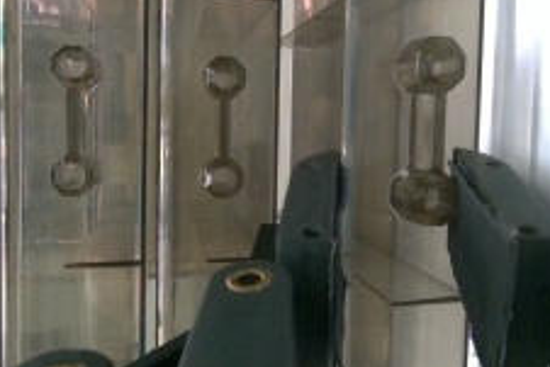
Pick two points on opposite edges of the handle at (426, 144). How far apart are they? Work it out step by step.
True size ≈ 3.2 cm
Opposite edges: (425, 224), (429, 37)
Apparent size = √((429 − 425)² + (224 − 37)²) = 187 px
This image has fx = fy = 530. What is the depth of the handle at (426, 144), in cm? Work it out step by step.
Distance from the camera = focal length × true size / apparent size = 530 × 3.2 / 187 = 9.1 cm
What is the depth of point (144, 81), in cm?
13.3
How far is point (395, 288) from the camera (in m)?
0.10
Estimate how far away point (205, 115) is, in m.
0.14
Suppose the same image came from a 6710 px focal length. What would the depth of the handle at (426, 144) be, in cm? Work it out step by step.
Distance from the camera = focal length × true size / apparent size = 6710 × 3.2 / 187 = 114.8 cm
